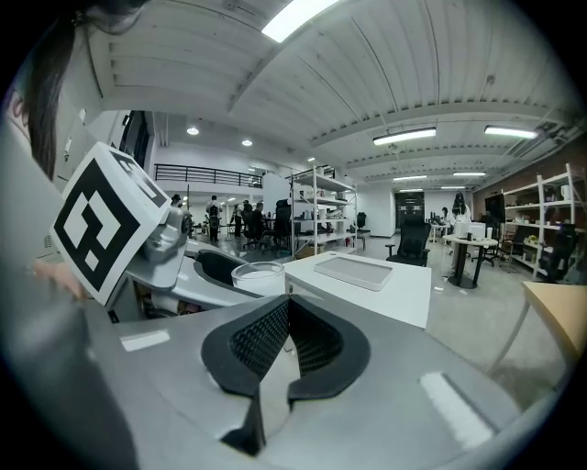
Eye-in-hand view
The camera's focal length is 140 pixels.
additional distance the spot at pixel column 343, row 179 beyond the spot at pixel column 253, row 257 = 0.98 m.
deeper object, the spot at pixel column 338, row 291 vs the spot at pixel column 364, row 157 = The spot at pixel column 364, row 157.
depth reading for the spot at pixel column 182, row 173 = 4.15 m.
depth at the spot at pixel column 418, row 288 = 0.33 m.
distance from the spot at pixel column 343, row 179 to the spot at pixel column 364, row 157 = 0.70 m.
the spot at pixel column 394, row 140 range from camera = 1.42 m.
